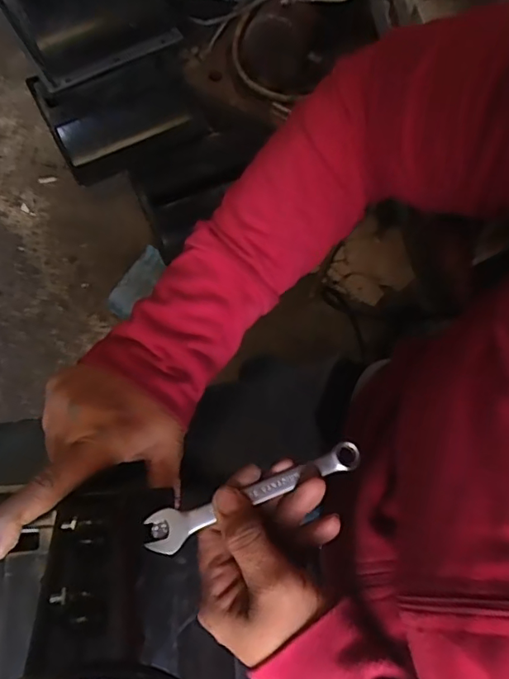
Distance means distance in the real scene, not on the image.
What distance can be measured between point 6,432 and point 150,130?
65.3 cm

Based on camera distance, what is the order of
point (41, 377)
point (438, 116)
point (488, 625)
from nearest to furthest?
point (488, 625)
point (438, 116)
point (41, 377)

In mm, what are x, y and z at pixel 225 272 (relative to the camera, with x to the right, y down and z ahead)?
(-19, -43, 332)

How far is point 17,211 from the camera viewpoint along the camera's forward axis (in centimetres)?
93.1

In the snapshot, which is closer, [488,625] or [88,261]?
[488,625]

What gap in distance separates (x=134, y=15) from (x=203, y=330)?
771 mm

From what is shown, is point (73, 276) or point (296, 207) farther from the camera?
point (73, 276)

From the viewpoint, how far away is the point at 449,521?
21.8 cm

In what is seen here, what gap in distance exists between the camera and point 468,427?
0.228 m

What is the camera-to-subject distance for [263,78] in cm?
91.2

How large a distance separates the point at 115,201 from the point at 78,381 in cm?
67.1

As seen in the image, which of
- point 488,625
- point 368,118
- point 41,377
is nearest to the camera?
point 488,625

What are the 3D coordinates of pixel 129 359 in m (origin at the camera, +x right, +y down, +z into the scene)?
(-0.078, 0.013, 0.322)

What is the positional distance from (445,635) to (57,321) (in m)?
0.798

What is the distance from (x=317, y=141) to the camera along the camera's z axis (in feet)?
1.045

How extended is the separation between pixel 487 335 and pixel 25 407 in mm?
782

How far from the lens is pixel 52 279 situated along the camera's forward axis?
89.2 centimetres

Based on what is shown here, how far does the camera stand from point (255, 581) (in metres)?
0.260

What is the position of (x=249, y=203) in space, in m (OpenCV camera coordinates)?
(-0.003, -0.088, 0.335)

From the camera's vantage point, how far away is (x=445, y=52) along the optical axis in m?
0.257

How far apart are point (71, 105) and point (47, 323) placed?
1.175ft

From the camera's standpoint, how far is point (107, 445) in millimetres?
289

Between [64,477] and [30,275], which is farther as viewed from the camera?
[30,275]
